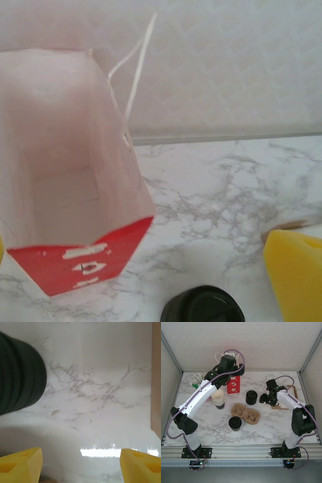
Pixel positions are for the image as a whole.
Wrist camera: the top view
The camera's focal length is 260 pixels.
1. left/right distance from the fingertips to the red bag @ (61, 173)
Round it.
Left by 14 cm
2. What is the projected distance from the fingertips to the red bag @ (61, 173) along the approach direction? Round it.
35 cm
